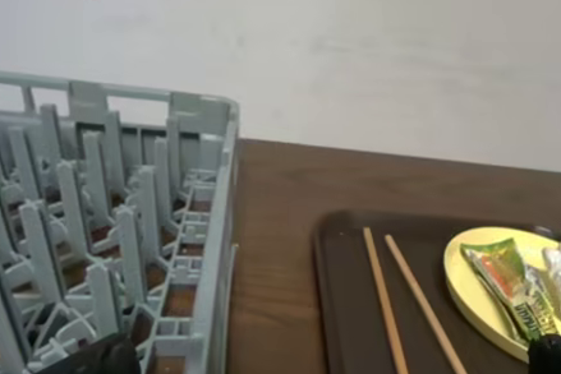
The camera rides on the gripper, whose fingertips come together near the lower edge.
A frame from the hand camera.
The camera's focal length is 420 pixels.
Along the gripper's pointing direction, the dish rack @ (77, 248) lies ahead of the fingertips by 20.0 centimeters.
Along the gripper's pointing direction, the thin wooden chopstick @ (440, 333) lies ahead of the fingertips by 17.8 centimeters.
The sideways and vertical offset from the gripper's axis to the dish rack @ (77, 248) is 19.5 centimeters left and 9.2 centimeters down.
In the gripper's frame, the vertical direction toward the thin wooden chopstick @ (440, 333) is down.
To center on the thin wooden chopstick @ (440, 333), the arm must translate right.
